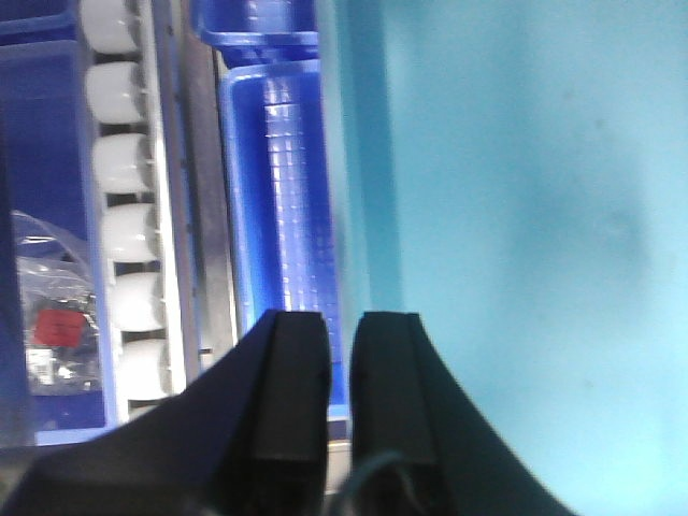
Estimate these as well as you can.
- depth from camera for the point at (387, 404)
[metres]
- Close to 0.086 m.
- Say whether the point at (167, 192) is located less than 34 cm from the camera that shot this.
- yep
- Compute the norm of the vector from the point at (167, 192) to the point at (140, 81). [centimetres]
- ~5.5 cm
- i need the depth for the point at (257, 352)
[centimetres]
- It's roughly 10.0 cm from the lens.
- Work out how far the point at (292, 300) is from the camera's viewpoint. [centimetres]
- Somewhere near 69.9 cm.
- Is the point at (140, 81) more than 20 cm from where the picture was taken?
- yep
